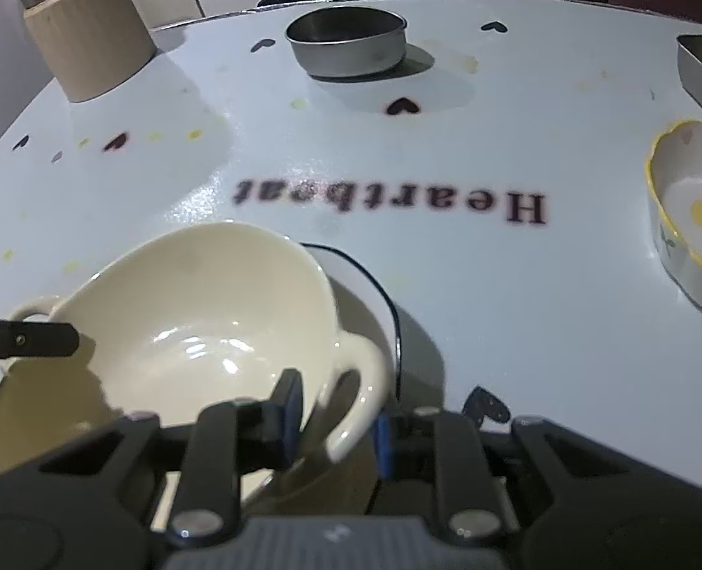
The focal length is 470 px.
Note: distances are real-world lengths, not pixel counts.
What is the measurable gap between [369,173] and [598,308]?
195mm

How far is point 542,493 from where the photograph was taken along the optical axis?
0.213 ft

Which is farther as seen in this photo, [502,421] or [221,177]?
[221,177]

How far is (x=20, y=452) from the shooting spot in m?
0.16

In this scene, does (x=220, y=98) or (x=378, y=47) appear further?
(x=220, y=98)

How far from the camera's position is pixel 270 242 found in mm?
192

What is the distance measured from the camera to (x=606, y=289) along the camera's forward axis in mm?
262

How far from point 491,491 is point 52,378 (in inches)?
8.17

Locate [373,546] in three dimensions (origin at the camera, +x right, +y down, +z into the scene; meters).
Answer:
(0.003, 0.033, 0.053)

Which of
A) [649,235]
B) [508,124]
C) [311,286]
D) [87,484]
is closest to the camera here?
[87,484]

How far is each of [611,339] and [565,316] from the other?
0.03 meters

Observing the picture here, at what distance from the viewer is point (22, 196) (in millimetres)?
456

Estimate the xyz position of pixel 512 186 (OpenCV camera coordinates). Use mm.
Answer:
(118, -72, 320)

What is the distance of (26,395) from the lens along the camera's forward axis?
17.6cm

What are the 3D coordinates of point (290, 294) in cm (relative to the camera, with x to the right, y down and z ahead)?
(-2.5, 0.4, 18.9)

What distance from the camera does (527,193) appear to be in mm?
314

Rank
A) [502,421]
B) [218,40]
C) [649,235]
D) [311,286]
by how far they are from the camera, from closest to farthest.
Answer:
[311,286], [502,421], [649,235], [218,40]

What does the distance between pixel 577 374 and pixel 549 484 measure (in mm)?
201

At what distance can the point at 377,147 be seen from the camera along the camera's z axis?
1.209ft

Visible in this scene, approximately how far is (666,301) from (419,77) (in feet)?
0.97

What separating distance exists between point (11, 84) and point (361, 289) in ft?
3.48

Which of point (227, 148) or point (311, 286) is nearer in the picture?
point (311, 286)

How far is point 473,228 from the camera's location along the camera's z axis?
30.7 cm
